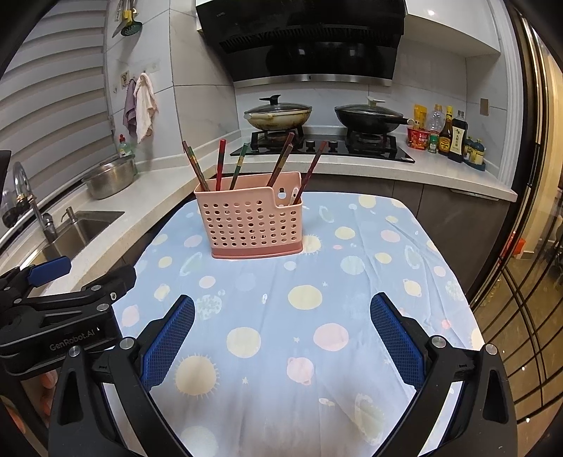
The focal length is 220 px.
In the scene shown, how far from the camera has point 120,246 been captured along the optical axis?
0.41 m

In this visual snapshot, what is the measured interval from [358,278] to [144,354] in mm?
350

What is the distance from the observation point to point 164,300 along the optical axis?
0.33 metres

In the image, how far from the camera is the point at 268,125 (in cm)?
85.9

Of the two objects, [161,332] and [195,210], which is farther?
[195,210]

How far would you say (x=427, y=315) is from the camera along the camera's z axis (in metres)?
0.28

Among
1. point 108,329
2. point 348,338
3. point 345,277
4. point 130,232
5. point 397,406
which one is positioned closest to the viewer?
point 108,329

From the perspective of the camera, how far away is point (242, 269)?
1.303 ft

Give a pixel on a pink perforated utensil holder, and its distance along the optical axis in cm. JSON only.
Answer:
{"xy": [252, 223], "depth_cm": 38.4}

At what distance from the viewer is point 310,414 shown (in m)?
0.19

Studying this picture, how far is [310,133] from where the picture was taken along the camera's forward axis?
1.16 m

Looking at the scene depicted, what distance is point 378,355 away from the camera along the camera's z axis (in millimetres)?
241

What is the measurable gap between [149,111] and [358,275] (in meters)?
0.96

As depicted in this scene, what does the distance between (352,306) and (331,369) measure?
10.9 cm

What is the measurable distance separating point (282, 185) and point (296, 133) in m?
0.70

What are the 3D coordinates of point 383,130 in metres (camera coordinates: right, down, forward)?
(0.432, -0.452, 0.785)

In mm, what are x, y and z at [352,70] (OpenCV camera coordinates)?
(355, -850, 834)

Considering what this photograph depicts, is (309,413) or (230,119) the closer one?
(309,413)
